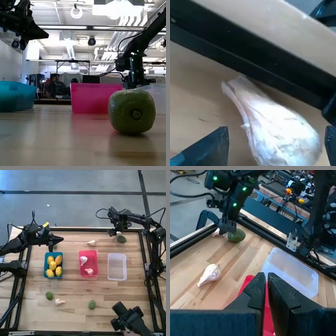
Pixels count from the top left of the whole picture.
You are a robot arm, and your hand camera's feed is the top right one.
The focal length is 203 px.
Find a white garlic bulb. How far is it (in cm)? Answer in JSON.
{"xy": [276, 137], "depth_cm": 10.1}
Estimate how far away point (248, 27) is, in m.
0.101
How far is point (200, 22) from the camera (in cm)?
9.5
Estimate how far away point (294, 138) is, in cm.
10.1
